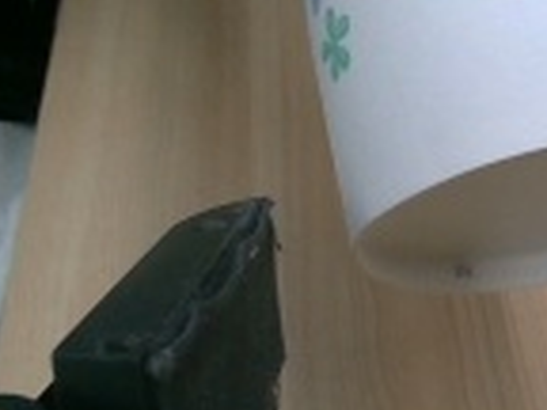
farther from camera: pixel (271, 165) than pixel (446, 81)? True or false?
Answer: true
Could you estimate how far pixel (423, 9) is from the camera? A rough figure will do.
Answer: 4 inches
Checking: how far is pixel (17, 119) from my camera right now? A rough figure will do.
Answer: 15 inches
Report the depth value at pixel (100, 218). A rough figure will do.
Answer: 12 inches
